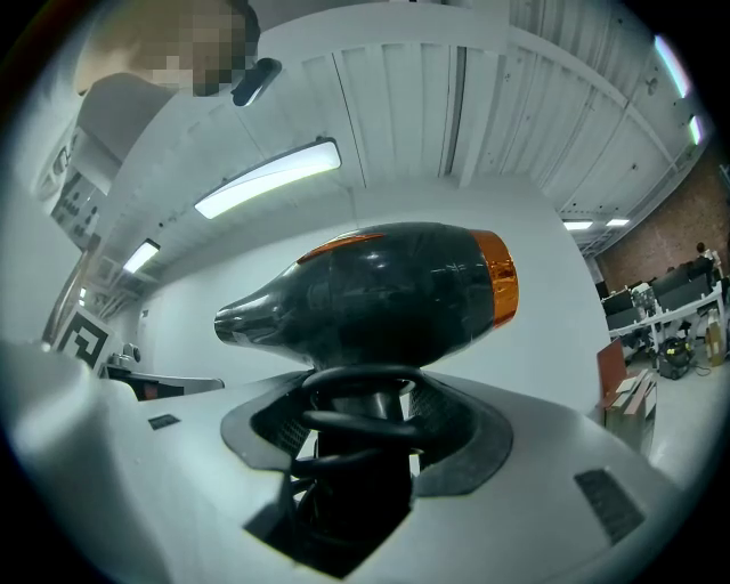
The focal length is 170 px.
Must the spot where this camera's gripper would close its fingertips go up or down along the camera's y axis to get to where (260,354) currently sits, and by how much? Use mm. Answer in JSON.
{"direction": "down", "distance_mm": 424}

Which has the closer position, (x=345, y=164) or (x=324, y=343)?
(x=324, y=343)

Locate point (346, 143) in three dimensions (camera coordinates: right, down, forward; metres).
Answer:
(-0.146, -1.094, 1.063)

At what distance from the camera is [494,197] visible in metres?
1.194

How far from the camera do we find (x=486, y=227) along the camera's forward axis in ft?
3.653

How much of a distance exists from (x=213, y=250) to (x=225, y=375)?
1.456m

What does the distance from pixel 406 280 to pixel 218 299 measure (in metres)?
1.938

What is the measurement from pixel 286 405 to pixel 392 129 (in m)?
1.551

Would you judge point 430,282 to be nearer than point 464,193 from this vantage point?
Yes

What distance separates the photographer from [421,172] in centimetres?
135.7

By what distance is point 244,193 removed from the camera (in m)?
0.945

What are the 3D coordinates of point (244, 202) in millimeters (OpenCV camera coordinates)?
(-1144, -820, 1336)

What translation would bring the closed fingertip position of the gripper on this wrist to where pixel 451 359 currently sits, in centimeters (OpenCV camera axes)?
(49.1, 34.9, 77.3)

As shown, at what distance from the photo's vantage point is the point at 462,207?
1.211m

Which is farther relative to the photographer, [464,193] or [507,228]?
[464,193]

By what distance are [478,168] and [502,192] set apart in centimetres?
32.7

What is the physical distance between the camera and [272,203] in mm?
1435

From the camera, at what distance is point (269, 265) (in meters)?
1.363

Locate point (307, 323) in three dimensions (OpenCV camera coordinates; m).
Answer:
(-0.033, 0.020, 0.094)

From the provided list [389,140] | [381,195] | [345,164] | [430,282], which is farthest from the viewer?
[381,195]

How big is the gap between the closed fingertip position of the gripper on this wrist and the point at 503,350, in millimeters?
1138

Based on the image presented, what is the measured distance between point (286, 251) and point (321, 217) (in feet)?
1.382

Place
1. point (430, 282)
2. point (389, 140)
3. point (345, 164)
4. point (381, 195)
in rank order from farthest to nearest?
point (381, 195)
point (345, 164)
point (389, 140)
point (430, 282)

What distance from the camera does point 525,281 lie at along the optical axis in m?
0.930

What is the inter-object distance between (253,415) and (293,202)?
5.878 feet

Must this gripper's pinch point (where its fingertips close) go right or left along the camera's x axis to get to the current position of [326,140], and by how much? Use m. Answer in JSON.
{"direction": "left", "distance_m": 0.209}

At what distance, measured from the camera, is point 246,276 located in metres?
1.380
